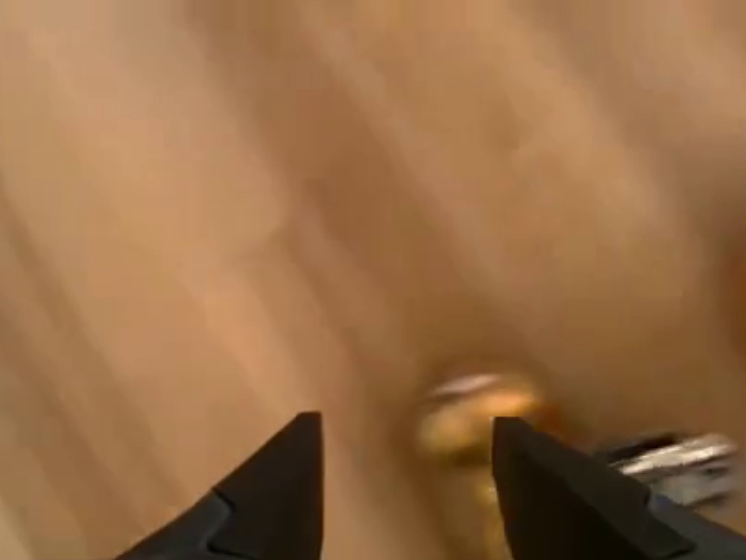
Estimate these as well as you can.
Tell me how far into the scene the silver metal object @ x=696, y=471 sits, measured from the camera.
It's roughly 15.4 cm from the lens.

